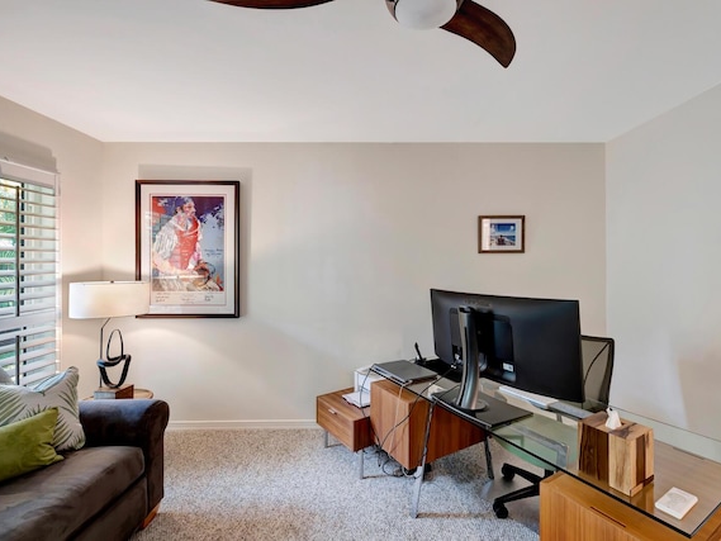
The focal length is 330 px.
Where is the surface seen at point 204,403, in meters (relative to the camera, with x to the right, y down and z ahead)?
(-1.28, 1.10, 2.78)

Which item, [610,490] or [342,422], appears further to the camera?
[342,422]

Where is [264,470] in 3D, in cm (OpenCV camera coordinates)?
(-63, 132, 220)

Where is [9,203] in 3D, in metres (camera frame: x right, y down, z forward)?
(-2.19, -0.42, 2.19)

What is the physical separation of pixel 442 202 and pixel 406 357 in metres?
1.33

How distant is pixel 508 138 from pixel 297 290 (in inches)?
83.4

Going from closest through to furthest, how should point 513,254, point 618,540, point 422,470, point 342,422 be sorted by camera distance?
1. point 618,540
2. point 422,470
3. point 342,422
4. point 513,254

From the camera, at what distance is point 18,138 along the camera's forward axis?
7.30 ft

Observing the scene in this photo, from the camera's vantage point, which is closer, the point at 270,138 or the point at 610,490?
the point at 610,490

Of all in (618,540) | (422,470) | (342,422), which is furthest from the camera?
(342,422)

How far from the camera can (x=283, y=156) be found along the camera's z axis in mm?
2748

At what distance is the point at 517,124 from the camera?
91.1 inches

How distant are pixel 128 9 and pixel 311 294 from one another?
1.94 meters

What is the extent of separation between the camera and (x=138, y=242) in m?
2.76

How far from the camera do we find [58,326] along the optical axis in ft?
8.18

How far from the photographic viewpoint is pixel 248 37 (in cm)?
150

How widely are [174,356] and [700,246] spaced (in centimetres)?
377

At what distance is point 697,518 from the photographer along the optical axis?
87 centimetres

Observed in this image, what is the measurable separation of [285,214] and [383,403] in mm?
1660

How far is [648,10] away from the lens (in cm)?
125

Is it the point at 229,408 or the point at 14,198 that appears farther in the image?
the point at 229,408

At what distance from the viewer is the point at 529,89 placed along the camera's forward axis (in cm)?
184

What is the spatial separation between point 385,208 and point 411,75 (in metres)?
1.11
